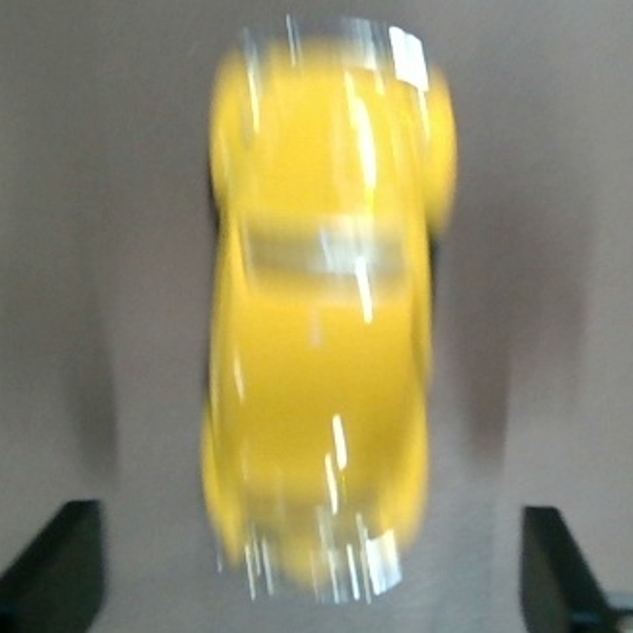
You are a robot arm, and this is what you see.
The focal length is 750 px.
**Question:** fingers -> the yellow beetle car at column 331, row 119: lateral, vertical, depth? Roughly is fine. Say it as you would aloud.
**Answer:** zero inches to the right / three inches up / one inch back

